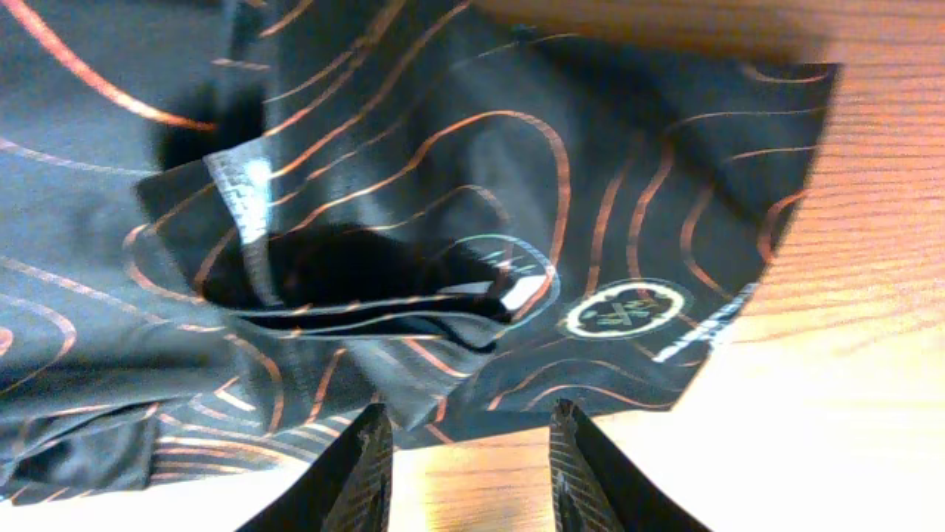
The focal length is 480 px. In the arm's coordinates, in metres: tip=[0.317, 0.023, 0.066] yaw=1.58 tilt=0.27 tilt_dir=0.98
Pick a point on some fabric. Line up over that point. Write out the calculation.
Fabric: at (359, 201)
Going straight down, the gripper lands at: (421, 260)
Error right in the picture ≈ -0.017 m
Error up in the picture ≈ 0.021 m
Picture right, in the arm's axes = (cos(yaw), sin(yaw)) = (cos(1.58), sin(1.58)) = (-0.009, 1.000)
Picture up, in the arm's axes = (-sin(yaw), cos(yaw)) = (-1.000, -0.009)
Move = error right × picture right + error up × picture up = -0.017 × (-0.009, 1.000) + 0.021 × (-1.000, -0.009) = (-0.021, -0.017) m
New position = tip + move = (0.317, 0.023) + (-0.021, -0.017) = (0.296, 0.006) m
Distance to move = √((-0.021)² + (-0.017)²) = 0.027 m
Already lined up (within 0.02 m)? 0.027 ≥ 0.02, so no
